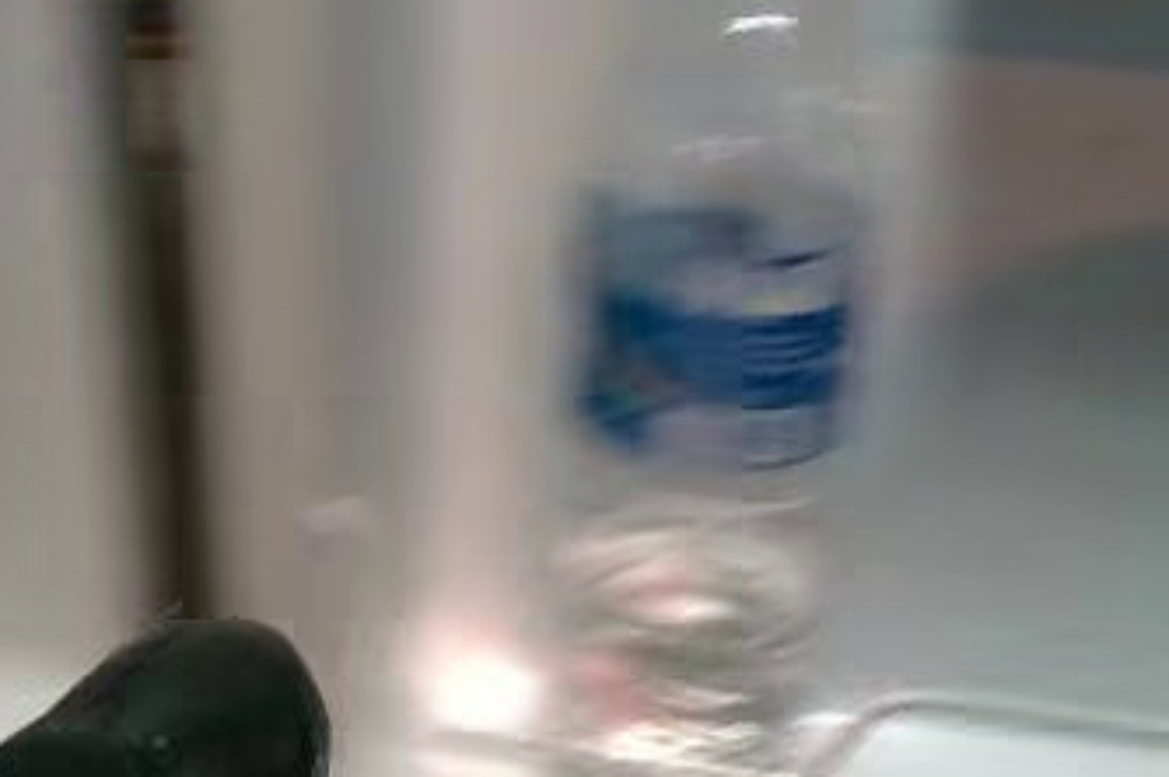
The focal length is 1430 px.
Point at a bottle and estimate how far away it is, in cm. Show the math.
Pixel: (719, 246)
Edge pixels: (582, 318), (847, 341)
Size in the image = √((847 − 582)² + (341 − 318)²) = 266 px
Physical size ≈ 5.8 cm
Depth = focal length × physical size ÷ size in the image = 1430 × 5.8 ÷ 266 = 31.2 cm
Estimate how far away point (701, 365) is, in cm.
30.8
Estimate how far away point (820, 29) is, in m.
0.291
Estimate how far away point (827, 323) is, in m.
0.312
